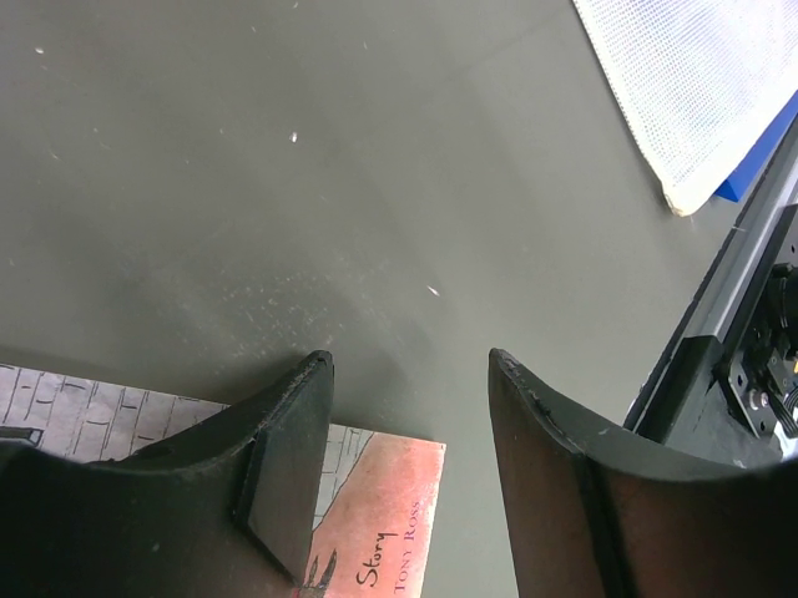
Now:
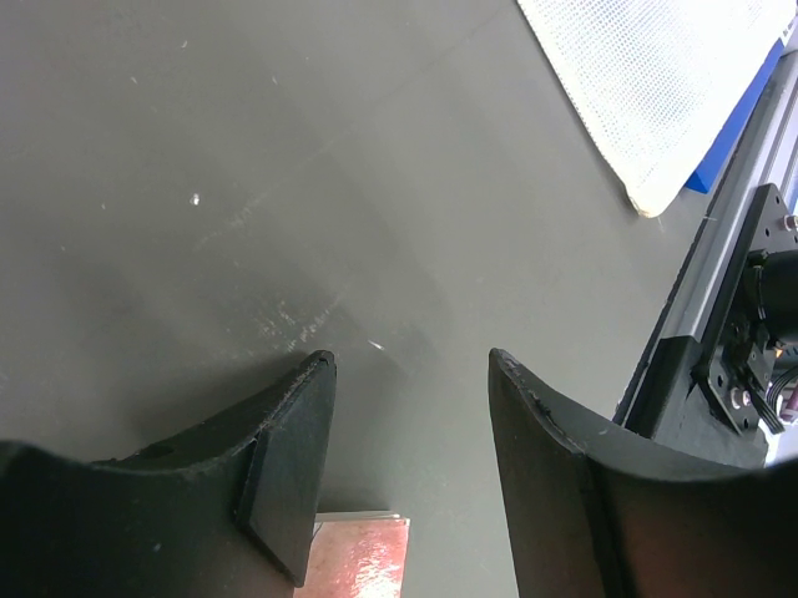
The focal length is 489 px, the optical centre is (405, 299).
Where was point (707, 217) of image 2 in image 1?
[736, 227]
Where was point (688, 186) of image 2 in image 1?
[720, 193]
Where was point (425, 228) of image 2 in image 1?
[480, 192]
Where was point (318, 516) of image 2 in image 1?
[368, 429]
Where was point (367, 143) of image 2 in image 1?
[435, 109]
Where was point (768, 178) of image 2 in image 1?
[796, 200]
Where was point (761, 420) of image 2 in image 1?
[778, 422]
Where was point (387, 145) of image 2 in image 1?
[452, 113]
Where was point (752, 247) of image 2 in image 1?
[777, 260]
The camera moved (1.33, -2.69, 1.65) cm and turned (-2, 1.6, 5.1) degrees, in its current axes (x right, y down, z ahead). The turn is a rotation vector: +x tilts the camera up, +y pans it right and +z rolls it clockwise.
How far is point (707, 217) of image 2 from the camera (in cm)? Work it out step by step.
Match in image 1: (736, 227)
Lens distortion: small
Corrected for the turn = (736, 227) rotated by (2, -1.6, -5.1) degrees = (710, 183)
Shift in y = 183 − 217 = -34 px
Pixels from centre = 183 − 299 = -116 px
Depth = (focal length × move down − pixels from centre × move ahead) / shift = (489 × (-2.69) − (-116) × 1.65) / (-34) = (-1315.41 − (-191.4)) / (-34) = -1124.01 / (-34) = 33.1 cm
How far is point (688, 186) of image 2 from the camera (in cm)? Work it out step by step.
Match in image 1: (720, 193)
Lens distortion: small
Corrected for the turn = (720, 193) rotated by (2, -1.6, -5.1) degrees = (693, 150)
Shift in y = 150 − 186 = -36 px
Pixels from centre = 150 − 299 = -149 px
Depth = (focal length × move down − pixels from centre × move ahead) / shift = (489 × (-2.69) − (-149) × 1.65) / (-36) = (-1315.41 − (-245.85)) / (-36) = -1069.56 / (-36) = 29.7 cm
